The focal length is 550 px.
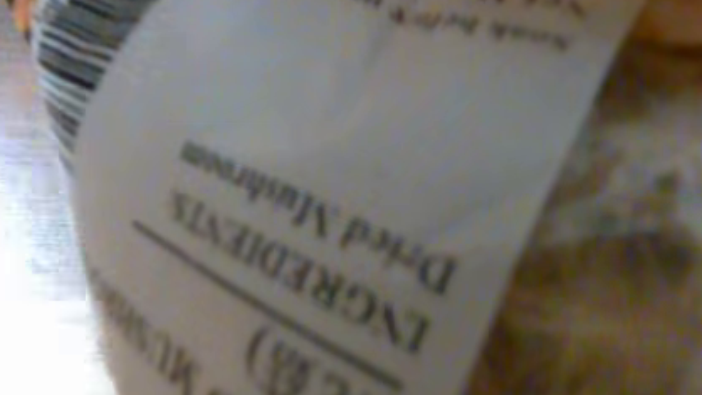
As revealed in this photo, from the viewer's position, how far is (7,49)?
0.080 m

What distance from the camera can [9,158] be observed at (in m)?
0.088

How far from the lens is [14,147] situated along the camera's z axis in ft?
0.287

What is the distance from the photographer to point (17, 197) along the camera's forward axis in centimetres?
9.2
